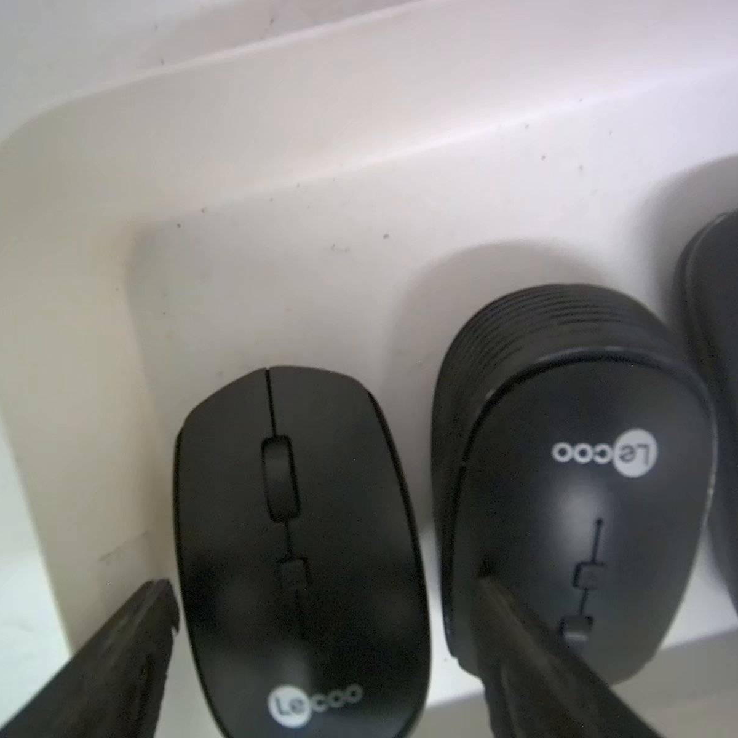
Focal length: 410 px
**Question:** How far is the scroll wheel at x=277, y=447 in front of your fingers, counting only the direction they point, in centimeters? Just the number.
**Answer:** 1.3

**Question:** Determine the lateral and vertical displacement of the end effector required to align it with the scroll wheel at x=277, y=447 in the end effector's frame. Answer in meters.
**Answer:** left: 0.011; up: 0.030

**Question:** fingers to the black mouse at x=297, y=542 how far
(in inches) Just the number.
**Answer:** 0.7

